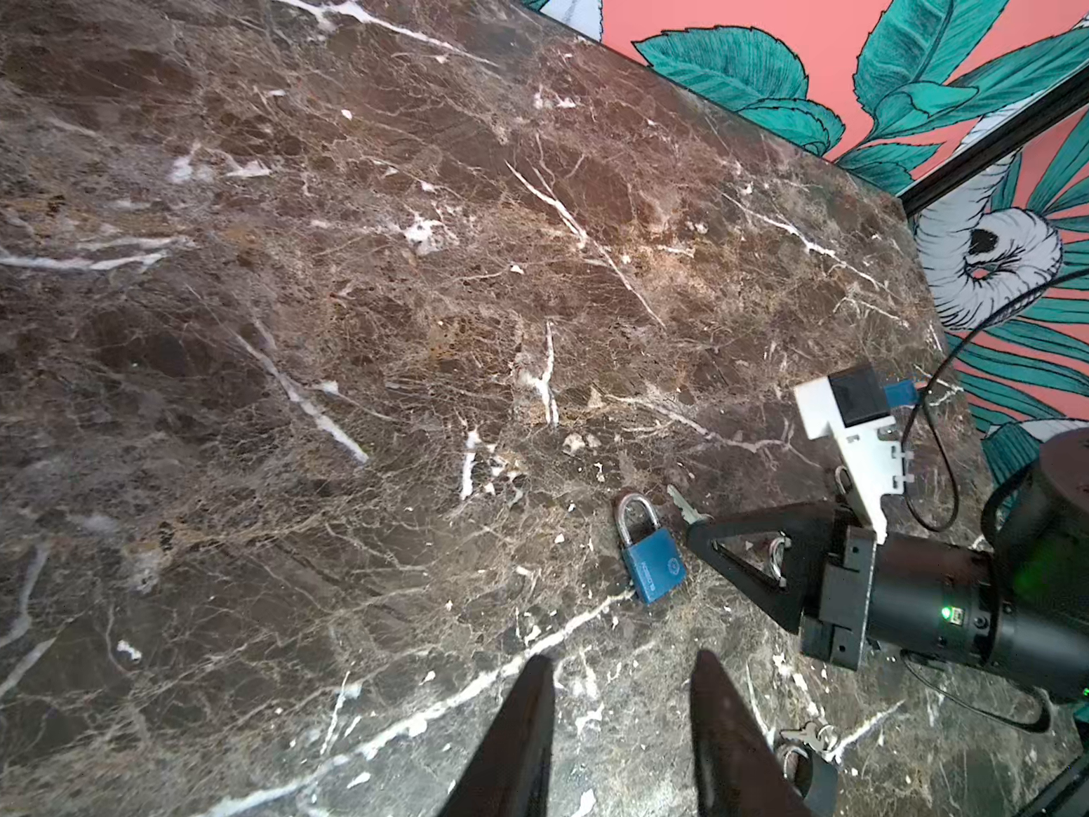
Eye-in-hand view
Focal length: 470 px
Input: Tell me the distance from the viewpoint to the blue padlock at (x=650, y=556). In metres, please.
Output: Its depth is about 0.31 metres.
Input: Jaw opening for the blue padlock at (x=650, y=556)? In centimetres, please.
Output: About 4 centimetres.
